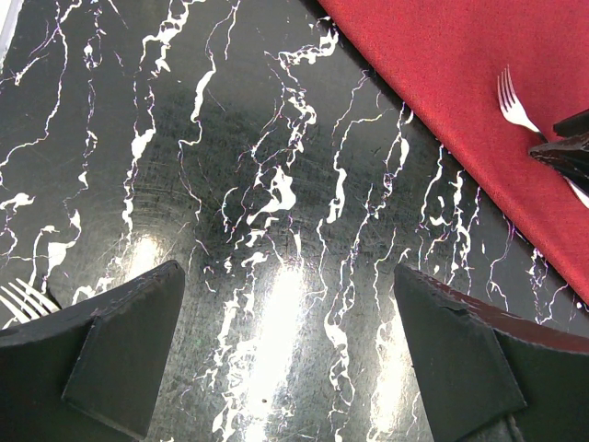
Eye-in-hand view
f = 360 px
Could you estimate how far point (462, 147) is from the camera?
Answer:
Around 35.1 cm.
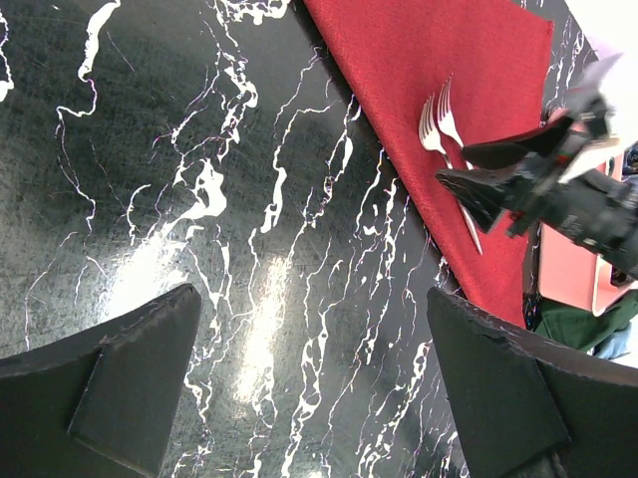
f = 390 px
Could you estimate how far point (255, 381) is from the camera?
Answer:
Around 31.8 cm.
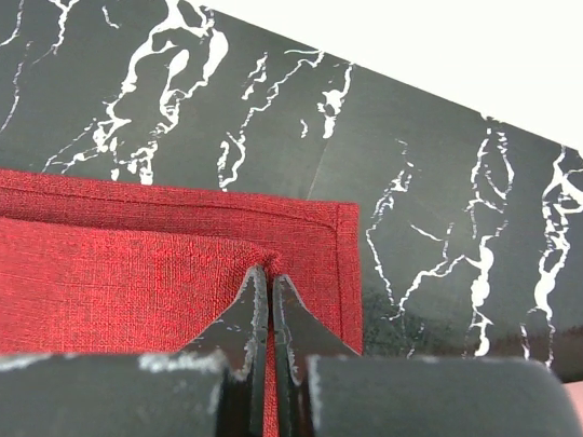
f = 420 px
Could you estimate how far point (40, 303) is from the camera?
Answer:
Around 17.2 cm.
